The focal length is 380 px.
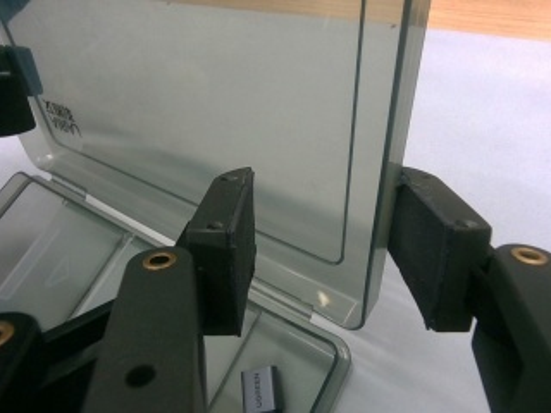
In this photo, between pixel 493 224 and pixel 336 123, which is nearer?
pixel 336 123

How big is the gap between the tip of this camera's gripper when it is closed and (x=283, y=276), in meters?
0.030

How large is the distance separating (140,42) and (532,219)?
0.542 feet

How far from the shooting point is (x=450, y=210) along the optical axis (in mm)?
75

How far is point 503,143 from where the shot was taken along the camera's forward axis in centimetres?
16.8

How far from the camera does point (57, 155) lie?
204 millimetres

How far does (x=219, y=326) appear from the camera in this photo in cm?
8.1

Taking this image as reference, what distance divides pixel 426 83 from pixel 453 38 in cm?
3.5

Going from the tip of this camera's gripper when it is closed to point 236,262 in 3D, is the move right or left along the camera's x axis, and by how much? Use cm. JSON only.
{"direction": "left", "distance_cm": 2.3}

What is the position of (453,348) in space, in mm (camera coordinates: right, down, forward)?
(68, 54, 138)

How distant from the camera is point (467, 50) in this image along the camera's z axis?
0.198 meters

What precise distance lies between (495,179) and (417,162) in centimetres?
3.5

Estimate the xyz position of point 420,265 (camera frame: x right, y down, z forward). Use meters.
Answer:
(0.033, 0.013, 0.082)

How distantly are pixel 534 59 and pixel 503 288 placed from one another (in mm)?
175

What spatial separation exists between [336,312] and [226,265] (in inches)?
2.32

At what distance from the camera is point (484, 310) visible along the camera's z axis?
6.9 cm

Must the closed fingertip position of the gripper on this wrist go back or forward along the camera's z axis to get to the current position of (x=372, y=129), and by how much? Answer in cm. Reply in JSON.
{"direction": "back", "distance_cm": 2.7}

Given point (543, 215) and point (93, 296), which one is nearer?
point (543, 215)

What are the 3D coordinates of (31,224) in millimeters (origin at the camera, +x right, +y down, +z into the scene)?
(-133, 10, 211)

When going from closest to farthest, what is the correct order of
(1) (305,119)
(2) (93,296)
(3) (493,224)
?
1. (1) (305,119)
2. (3) (493,224)
3. (2) (93,296)

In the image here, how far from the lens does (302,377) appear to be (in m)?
0.150

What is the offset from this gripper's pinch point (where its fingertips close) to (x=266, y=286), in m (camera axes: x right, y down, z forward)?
(-0.018, 0.022, 0.024)

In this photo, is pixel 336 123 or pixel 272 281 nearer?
pixel 336 123

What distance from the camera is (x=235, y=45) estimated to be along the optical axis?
100mm

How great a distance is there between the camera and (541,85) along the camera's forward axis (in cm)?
17.5

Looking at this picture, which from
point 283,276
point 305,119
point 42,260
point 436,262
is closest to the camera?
point 436,262

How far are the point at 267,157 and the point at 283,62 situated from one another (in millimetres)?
29
